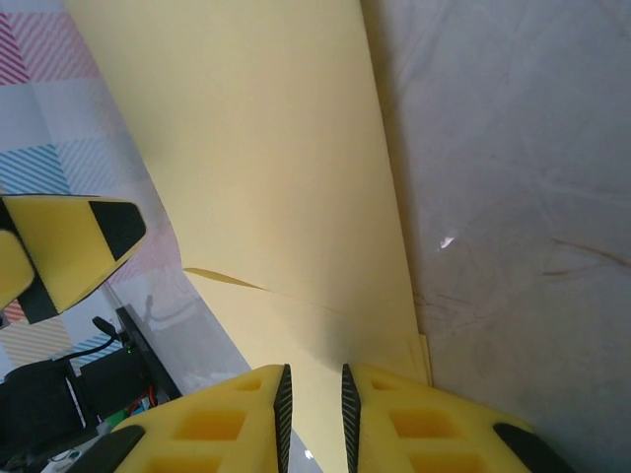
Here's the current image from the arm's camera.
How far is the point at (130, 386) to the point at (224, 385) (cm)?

roughly 39.3 centimeters

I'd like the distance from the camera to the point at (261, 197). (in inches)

It's about 3.9 inches away.

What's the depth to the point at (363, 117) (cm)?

Around 6.7 centimeters.

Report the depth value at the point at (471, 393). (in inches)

Maybe 2.8 inches.

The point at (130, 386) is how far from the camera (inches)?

Estimated at 16.0 inches.

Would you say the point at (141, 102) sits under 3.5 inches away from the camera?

No.

